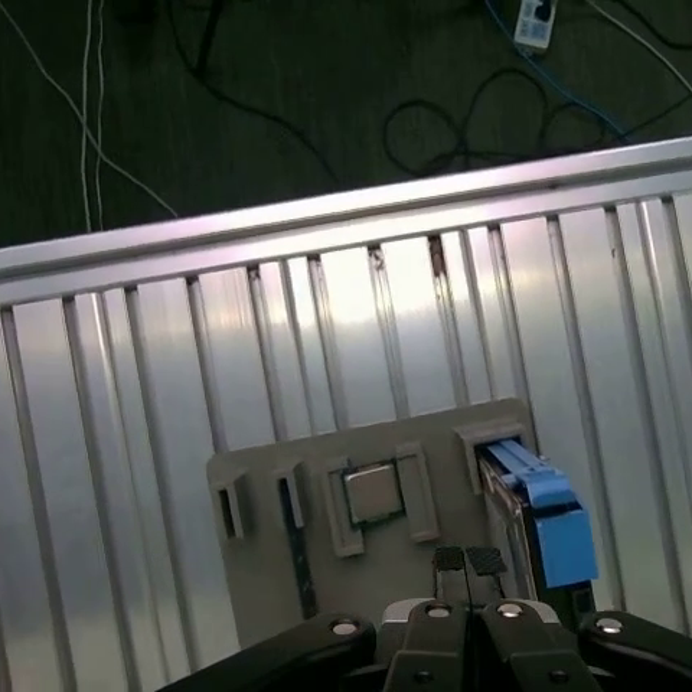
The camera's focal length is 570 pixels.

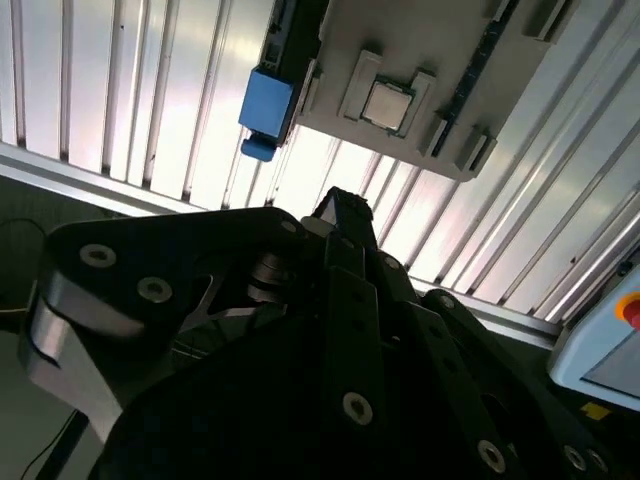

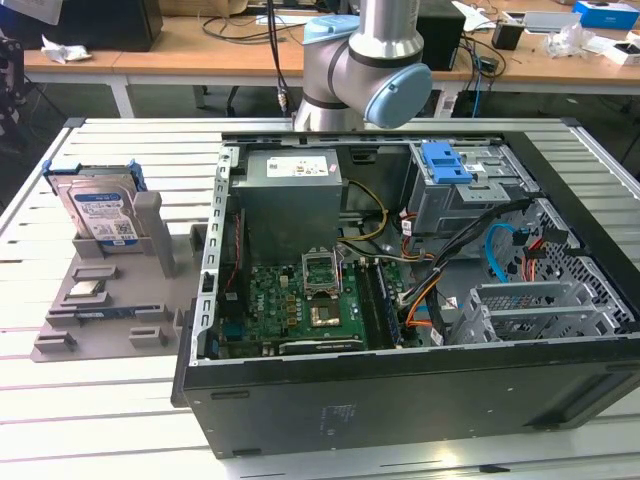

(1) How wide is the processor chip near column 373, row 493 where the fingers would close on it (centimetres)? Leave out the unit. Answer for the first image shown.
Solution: 3.1
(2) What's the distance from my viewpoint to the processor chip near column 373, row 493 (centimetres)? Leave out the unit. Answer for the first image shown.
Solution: 35.5
